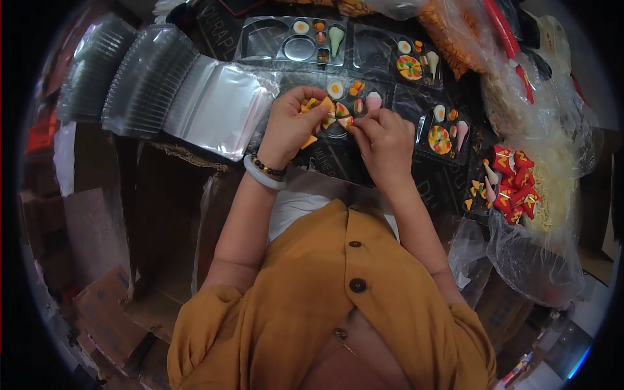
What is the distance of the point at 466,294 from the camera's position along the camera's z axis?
705mm

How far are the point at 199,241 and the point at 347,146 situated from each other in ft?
1.055

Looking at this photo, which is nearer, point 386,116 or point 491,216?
point 386,116

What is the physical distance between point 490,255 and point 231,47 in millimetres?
832

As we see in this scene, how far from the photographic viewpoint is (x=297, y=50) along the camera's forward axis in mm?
292

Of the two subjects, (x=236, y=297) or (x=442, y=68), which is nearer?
(x=236, y=297)

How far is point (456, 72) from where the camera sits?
1.030 feet

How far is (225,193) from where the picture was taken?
33.6 centimetres

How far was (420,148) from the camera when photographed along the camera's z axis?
0.346 metres

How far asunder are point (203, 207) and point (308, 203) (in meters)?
0.219

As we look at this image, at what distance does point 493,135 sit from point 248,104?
22.77 inches

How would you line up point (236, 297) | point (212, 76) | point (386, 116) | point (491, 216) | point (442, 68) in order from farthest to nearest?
1. point (491, 216)
2. point (442, 68)
3. point (212, 76)
4. point (386, 116)
5. point (236, 297)

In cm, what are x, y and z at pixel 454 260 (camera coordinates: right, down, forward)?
(52.9, 26.1, 64.1)

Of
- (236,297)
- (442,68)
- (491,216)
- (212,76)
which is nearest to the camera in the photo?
(236,297)

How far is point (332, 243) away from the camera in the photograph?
1.052ft

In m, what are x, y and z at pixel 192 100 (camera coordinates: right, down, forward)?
(-0.243, -0.177, 0.284)

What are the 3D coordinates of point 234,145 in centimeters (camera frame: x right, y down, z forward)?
(-14.6, -8.3, 30.5)

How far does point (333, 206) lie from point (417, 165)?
189 millimetres

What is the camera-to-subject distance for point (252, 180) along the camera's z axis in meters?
0.255

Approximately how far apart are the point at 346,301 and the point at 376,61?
40.4 centimetres

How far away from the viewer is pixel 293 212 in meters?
0.435

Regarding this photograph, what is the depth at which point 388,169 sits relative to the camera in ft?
0.831

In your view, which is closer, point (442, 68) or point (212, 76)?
point (212, 76)
